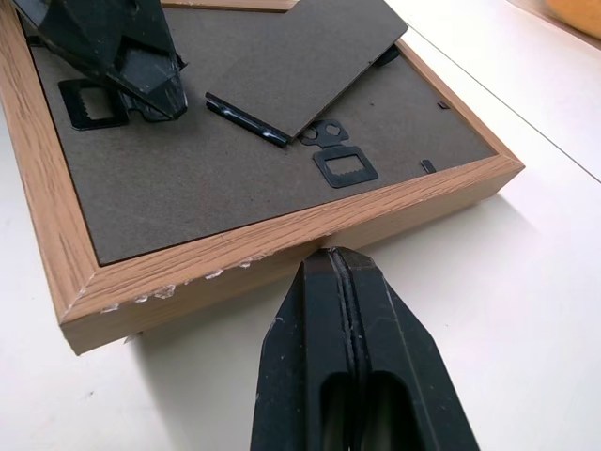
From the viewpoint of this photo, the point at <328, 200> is 4.5in away.
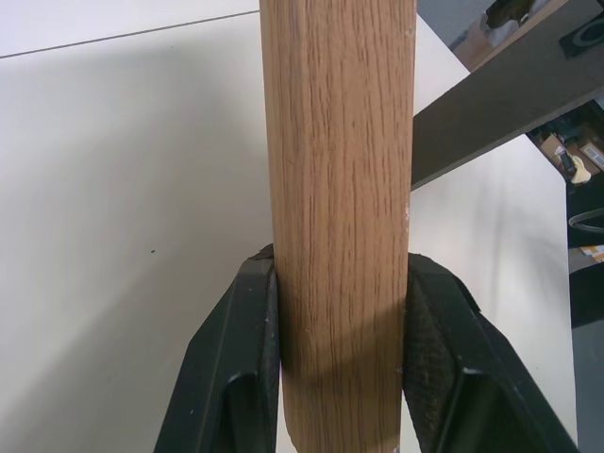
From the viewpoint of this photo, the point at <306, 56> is 2.8in away.
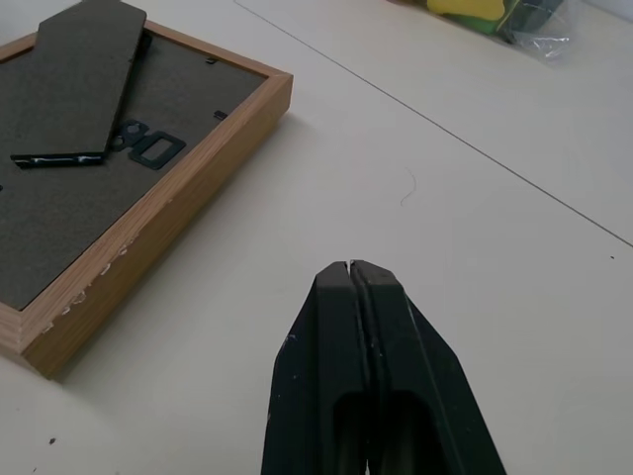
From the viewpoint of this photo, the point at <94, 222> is 5.3in away.
